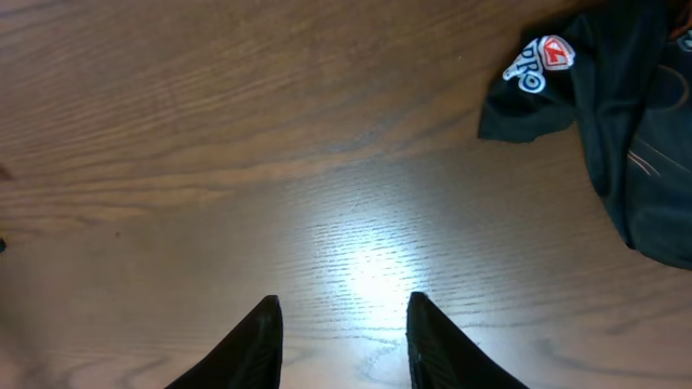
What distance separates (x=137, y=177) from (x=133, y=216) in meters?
0.05

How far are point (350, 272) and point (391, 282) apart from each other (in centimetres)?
3.8

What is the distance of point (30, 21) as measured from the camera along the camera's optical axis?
328 millimetres

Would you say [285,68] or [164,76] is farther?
[164,76]

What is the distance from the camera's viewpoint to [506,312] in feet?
0.97

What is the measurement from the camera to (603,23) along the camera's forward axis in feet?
0.67

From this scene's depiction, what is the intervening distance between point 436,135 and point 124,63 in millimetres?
284

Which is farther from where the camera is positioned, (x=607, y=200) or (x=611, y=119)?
(x=607, y=200)

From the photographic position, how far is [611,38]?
7.97 inches

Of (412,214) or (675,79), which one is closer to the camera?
(675,79)

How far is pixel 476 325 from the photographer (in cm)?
30.8

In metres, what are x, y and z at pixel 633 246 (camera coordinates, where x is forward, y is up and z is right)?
(0.249, -0.039, 0.208)

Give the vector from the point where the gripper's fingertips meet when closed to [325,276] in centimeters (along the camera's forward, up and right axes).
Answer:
(23.7, -4.4, -1.6)

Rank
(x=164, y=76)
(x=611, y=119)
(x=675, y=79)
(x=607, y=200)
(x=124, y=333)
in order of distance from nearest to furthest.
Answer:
(x=675, y=79)
(x=611, y=119)
(x=607, y=200)
(x=164, y=76)
(x=124, y=333)

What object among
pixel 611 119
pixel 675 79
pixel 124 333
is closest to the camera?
pixel 675 79

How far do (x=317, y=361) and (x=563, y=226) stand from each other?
26.6cm

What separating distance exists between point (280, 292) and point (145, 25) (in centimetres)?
27.2

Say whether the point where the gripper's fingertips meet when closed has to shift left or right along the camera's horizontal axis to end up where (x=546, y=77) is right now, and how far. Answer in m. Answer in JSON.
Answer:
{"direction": "right", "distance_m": 0.128}

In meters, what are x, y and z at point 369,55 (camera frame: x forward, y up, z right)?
(0.263, 0.103, 0.020)

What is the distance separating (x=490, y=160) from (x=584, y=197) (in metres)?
0.07

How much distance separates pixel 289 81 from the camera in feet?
0.93

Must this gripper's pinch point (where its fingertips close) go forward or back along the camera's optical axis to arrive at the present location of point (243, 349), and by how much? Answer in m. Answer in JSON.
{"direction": "back", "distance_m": 0.029}

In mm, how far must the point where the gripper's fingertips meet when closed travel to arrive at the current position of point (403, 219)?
207

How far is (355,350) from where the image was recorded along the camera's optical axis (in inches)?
13.76

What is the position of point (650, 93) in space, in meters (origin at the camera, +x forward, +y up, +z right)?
(0.196, 0.056, 0.174)

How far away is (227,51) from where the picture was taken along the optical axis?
0.950ft

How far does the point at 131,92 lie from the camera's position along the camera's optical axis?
32.4 centimetres
